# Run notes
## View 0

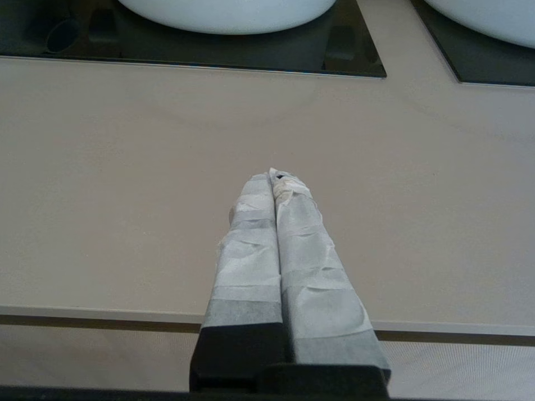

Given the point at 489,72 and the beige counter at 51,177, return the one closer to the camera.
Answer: beige counter at 51,177
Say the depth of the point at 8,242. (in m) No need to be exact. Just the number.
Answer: 0.22
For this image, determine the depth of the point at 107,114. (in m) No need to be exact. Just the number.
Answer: 0.30
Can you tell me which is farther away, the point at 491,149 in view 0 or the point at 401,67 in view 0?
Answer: point at 401,67 in view 0
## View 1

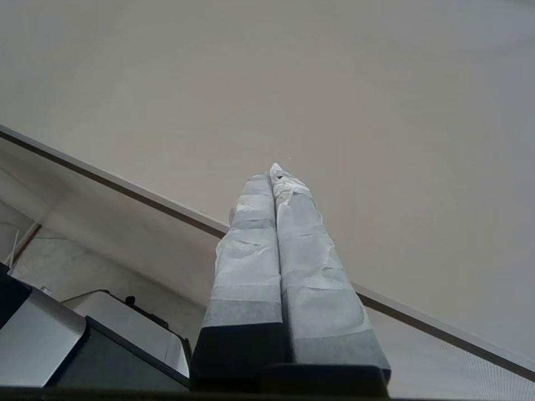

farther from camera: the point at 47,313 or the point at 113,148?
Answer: point at 47,313
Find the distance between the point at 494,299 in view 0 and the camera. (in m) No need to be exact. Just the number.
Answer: 0.23
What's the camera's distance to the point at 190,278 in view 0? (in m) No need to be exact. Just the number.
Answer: 0.22
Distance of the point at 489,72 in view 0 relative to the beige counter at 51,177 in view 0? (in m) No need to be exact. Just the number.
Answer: 0.42
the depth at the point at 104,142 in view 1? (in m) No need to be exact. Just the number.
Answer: 0.23
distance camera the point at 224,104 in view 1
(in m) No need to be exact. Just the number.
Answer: 0.25
